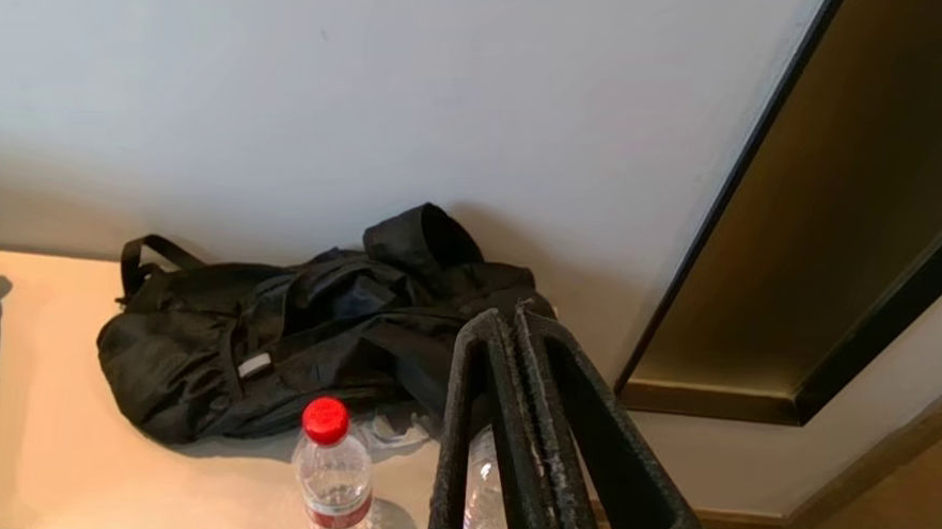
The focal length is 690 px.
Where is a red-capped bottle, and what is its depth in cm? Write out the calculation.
Position in the image: (329, 454)
Opposite edges: (299, 481), (370, 462)
Size in pixels = √((370 - 299)² + (481 - 462)²) = 73 px
Real size ≈ 5.8 cm
Distance = focal length · real size / size in pixels = 690 · 5.8 / 73 = 54.8 cm
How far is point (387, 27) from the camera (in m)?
0.573
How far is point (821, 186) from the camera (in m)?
0.683
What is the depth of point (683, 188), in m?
0.684
